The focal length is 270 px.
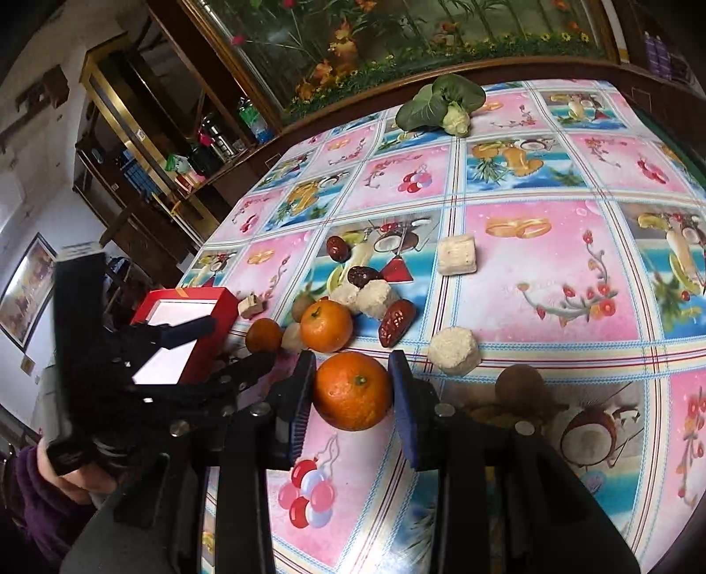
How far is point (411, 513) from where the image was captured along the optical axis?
9.7 cm

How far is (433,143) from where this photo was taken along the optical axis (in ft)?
1.053

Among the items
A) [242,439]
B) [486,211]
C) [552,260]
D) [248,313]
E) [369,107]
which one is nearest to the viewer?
[242,439]

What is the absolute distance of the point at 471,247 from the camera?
0.158 m

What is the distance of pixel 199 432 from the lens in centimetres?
6.3

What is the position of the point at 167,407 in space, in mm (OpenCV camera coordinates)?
(-92, 59, 105)

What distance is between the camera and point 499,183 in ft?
0.696

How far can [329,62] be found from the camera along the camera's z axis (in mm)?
940

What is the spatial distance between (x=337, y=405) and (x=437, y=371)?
2.83 inches

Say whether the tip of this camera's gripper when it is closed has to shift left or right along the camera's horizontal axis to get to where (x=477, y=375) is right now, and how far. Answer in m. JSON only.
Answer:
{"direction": "right", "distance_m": 0.067}

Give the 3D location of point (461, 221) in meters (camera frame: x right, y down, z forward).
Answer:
(0.091, -0.057, 0.205)

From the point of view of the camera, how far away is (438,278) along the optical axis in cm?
18.2

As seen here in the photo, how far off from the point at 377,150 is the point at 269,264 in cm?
24.7

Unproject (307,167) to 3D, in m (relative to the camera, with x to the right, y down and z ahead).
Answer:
(-0.082, -0.240, 0.482)

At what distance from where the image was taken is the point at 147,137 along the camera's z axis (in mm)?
1376

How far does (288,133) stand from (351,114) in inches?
14.37

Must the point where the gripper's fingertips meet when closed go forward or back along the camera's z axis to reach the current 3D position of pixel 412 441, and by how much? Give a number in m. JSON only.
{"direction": "back", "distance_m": 0.063}

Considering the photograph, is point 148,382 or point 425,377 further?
point 148,382

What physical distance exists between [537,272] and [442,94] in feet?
0.989

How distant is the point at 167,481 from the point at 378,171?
0.364m

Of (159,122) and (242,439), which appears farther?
(159,122)

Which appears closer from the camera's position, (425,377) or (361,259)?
(425,377)

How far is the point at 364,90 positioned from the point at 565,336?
131.9cm

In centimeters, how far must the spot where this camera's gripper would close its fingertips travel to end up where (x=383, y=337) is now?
3.8

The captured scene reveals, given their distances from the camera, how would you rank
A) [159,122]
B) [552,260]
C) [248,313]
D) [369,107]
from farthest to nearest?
1. [159,122]
2. [369,107]
3. [248,313]
4. [552,260]

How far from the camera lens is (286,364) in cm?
19.7

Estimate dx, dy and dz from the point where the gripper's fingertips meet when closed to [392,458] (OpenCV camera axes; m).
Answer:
(0.021, 0.051, -0.008)
